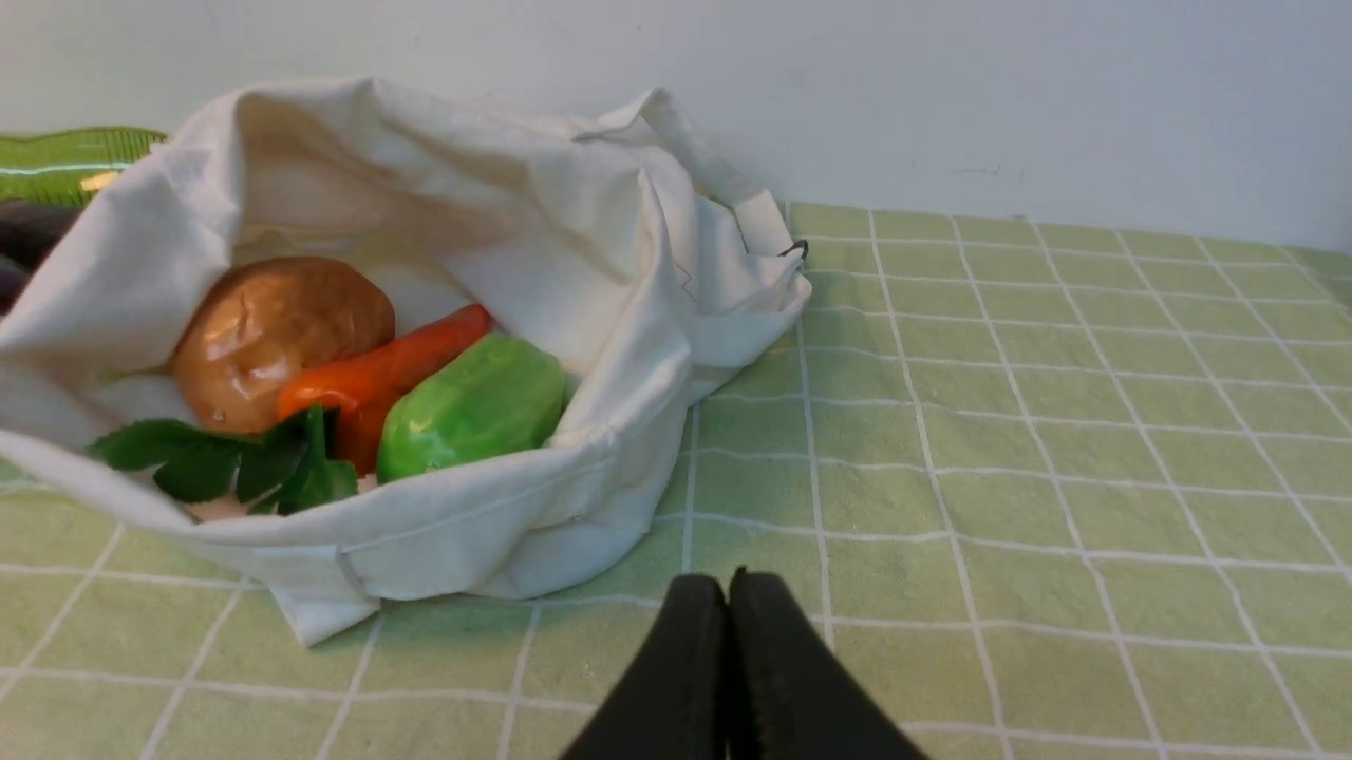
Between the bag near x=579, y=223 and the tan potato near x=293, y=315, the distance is 10.6 centimetres.
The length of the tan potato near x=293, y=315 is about 7.7 centimetres.
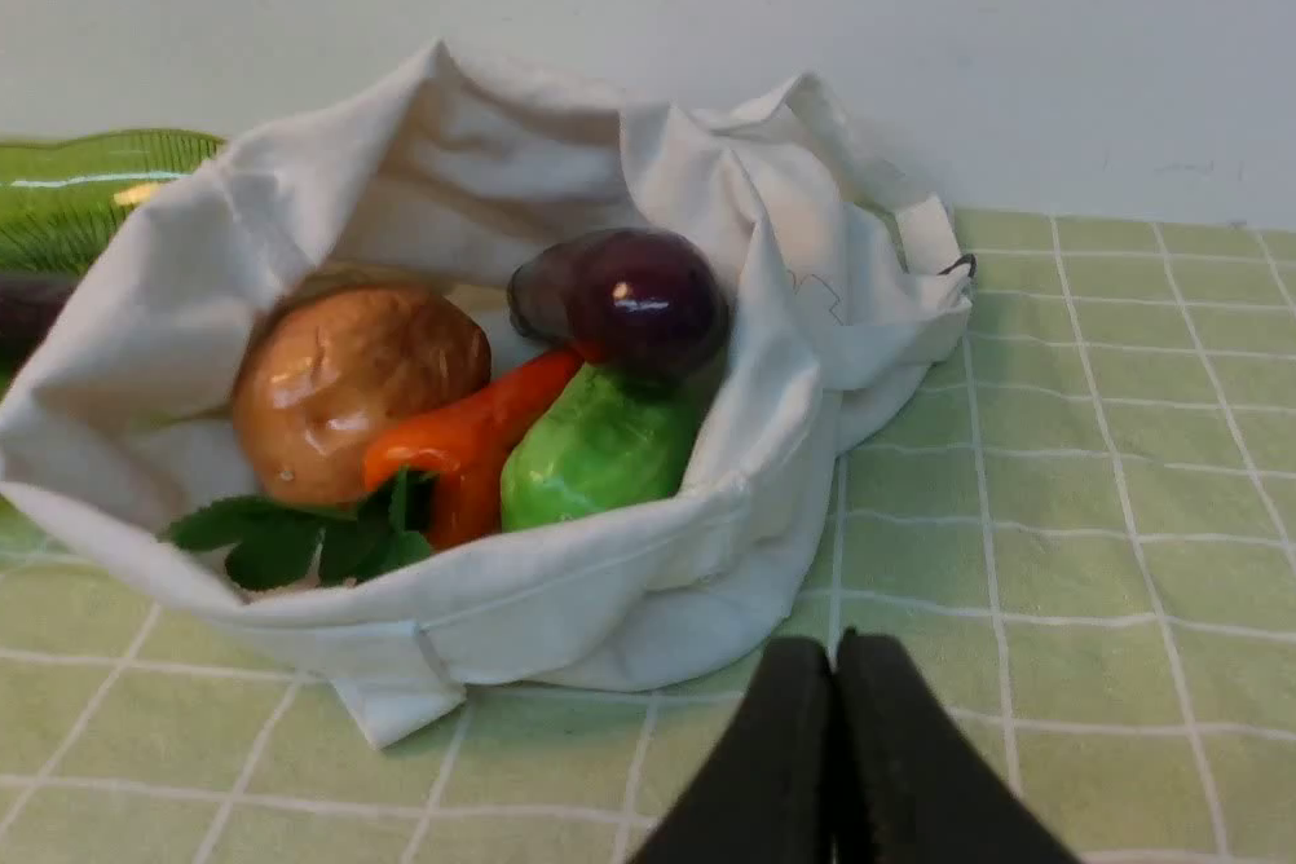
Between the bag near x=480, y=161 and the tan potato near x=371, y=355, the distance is 6.8 centimetres.
